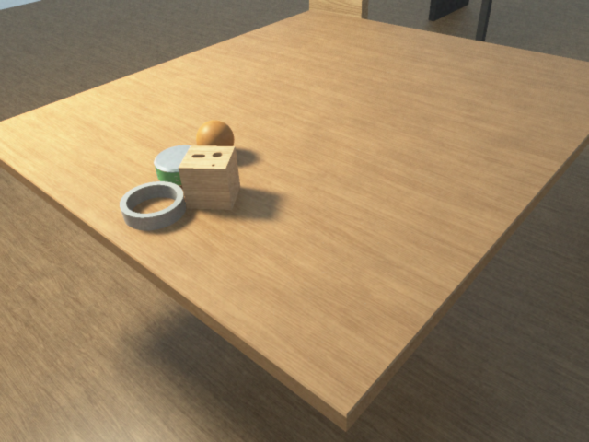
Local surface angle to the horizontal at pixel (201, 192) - 90°
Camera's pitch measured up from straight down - 52°
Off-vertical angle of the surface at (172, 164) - 89°
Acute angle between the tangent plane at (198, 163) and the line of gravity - 89°
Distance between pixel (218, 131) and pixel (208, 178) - 145 millimetres
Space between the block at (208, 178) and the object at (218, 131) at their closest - 62 millimetres
